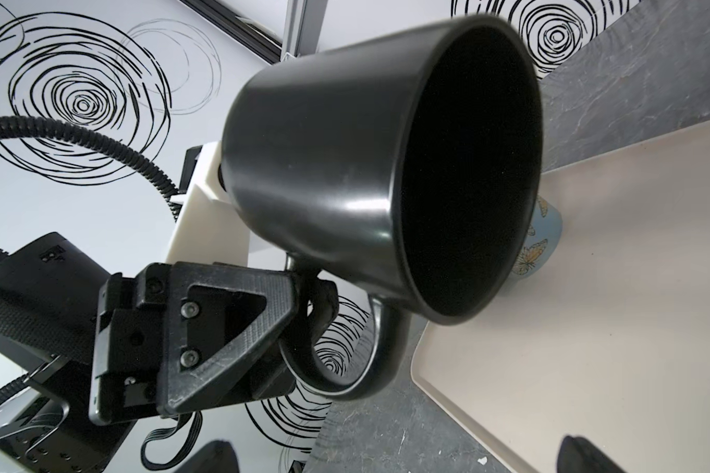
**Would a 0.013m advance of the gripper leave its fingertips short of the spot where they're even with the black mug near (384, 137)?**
yes

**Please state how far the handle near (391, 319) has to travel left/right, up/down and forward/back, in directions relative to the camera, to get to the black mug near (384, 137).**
0.002m left, then 0.047m up, then 0.027m back

